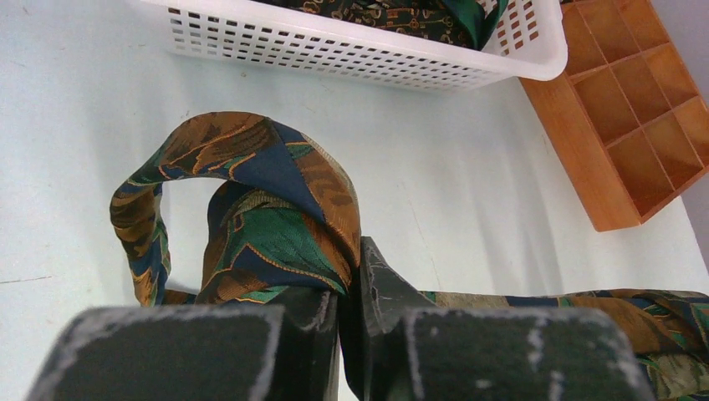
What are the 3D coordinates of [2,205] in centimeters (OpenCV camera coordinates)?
(-21.4, 0.2, 21.4)

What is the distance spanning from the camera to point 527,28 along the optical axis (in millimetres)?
316

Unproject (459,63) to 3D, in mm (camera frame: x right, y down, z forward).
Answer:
(71, -96, 249)

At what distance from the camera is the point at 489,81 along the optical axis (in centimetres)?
32.4

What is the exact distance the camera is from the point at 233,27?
0.223 metres

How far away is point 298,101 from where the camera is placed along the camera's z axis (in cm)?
30.9

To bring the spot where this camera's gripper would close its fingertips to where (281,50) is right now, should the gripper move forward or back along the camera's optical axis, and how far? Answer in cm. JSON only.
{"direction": "forward", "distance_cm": 10.7}

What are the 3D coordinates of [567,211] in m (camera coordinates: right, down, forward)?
(0.240, 0.012, 0.407)

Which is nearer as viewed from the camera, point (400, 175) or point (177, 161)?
point (177, 161)

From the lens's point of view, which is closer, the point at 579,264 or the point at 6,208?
the point at 6,208

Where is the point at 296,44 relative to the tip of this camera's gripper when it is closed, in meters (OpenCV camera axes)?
(-0.039, -0.126, 0.098)

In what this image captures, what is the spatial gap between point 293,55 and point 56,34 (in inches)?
6.43

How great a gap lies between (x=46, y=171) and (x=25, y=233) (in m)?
0.040

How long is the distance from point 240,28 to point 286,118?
3.41 inches

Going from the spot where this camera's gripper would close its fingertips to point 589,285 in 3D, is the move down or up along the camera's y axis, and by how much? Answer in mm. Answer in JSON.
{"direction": "down", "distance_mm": 75}

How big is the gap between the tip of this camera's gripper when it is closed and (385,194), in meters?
0.174

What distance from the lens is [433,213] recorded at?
0.335m

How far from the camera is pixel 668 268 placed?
1.496 feet

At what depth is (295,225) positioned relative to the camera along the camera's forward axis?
0.100 m

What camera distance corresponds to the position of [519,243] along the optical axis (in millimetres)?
368

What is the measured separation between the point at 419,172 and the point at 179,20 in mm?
224

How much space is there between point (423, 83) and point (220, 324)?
1.071 ft

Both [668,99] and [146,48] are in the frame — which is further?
[668,99]

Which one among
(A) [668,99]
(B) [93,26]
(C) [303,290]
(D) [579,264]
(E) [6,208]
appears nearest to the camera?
(C) [303,290]

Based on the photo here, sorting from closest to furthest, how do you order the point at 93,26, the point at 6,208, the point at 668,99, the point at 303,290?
the point at 303,290
the point at 6,208
the point at 93,26
the point at 668,99

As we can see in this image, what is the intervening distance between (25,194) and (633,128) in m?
0.575

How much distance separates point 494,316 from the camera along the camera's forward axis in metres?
0.034
